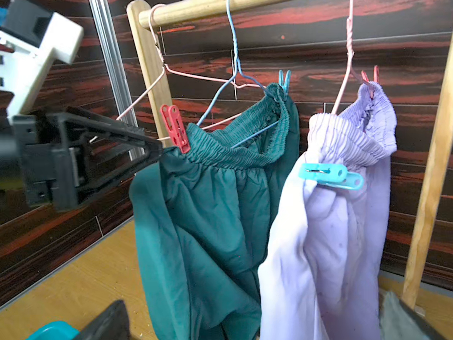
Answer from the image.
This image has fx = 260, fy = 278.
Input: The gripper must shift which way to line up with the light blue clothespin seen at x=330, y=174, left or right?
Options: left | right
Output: right
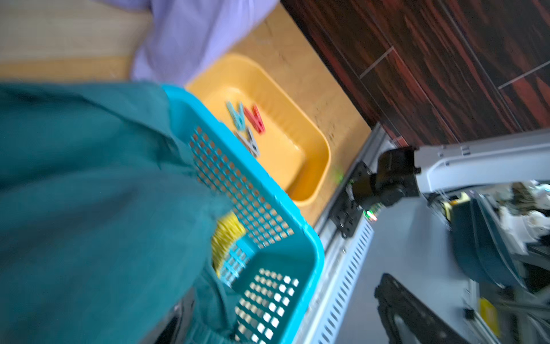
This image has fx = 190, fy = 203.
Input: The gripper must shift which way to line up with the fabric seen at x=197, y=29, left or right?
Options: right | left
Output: left
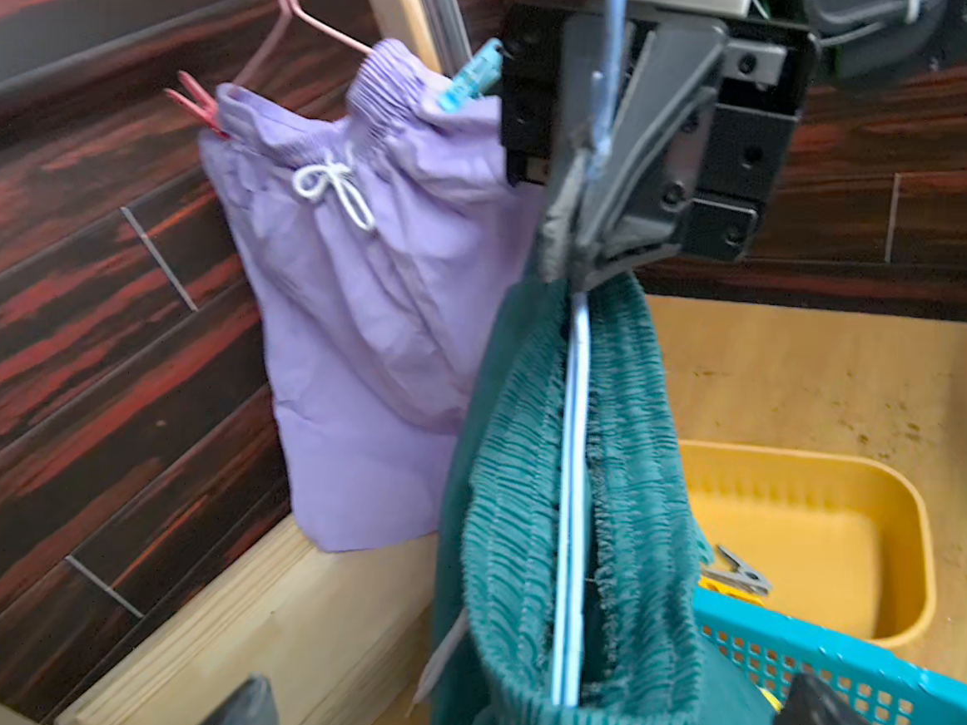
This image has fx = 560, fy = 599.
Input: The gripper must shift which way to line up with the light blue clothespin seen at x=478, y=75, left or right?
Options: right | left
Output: left
